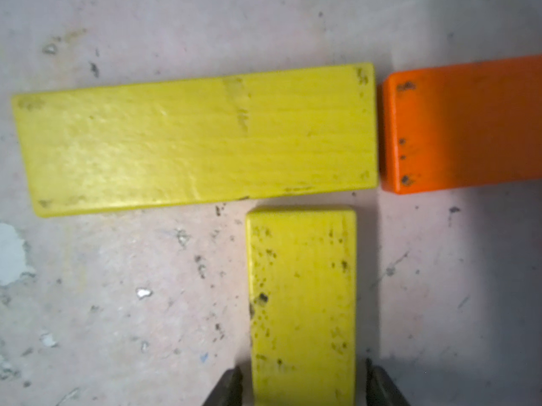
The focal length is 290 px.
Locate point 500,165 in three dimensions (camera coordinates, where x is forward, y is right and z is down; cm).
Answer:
(7.0, 6.0, -0.9)

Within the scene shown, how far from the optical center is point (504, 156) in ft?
0.227

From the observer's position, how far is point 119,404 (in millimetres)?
101

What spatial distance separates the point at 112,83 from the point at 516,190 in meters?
0.128

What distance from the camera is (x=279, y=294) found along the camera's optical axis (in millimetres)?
77

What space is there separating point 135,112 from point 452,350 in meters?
0.118

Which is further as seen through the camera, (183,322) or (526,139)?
(183,322)

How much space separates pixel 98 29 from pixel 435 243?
11.8 cm

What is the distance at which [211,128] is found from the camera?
0.247 ft

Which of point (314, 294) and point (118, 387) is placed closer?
point (314, 294)

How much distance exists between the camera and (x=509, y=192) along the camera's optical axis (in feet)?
0.275

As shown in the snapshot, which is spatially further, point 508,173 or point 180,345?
point 180,345

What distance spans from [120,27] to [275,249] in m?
0.075

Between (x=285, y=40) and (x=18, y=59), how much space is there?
7.8cm

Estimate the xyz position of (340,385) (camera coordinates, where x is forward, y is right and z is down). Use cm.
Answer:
(7.9, 2.0, 4.9)

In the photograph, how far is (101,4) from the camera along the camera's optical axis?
0.090 metres

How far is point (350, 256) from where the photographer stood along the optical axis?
0.075 m

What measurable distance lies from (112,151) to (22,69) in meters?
0.043

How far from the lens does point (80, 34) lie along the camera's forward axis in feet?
0.299

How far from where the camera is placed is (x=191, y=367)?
9.8cm

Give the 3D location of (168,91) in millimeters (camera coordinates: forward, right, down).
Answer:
(75, -25, -26)
